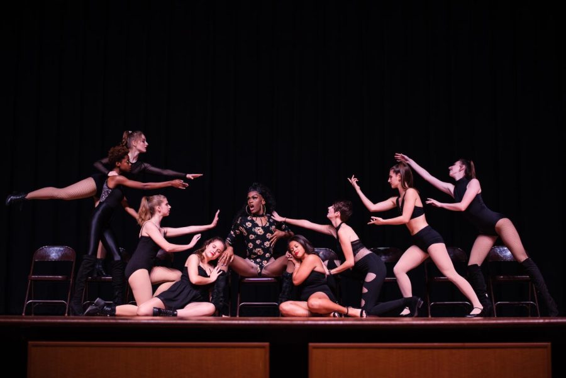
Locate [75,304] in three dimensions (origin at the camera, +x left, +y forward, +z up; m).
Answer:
(1.83, 4.79, -1.02)

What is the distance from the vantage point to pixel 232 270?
19.7ft

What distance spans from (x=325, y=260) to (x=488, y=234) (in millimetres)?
1562

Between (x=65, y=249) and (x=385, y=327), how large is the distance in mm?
3822

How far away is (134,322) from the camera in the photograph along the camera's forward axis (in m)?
2.74

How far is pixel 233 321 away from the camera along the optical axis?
279 centimetres

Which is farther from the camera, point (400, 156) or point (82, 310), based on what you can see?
point (400, 156)

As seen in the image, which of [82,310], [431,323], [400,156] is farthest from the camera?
[400,156]

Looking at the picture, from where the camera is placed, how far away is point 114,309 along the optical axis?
4.40 m

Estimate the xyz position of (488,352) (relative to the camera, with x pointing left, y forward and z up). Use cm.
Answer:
(-106, 281, -85)

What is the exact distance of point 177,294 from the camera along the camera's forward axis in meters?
4.55

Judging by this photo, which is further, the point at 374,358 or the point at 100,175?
the point at 100,175

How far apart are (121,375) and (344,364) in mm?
1144

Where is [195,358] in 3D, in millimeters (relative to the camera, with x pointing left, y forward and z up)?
(455, 2814, -880)

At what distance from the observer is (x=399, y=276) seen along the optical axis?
194 inches

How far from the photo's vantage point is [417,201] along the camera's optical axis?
5.03m

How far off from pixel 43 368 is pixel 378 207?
11.2ft

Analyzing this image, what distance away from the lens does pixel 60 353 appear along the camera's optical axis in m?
2.80

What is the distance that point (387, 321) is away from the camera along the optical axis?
2793 mm

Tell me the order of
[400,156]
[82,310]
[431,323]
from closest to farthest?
[431,323] → [82,310] → [400,156]

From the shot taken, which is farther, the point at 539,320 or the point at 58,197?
the point at 58,197

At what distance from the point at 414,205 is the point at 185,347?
2857mm

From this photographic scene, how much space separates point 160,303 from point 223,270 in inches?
25.4
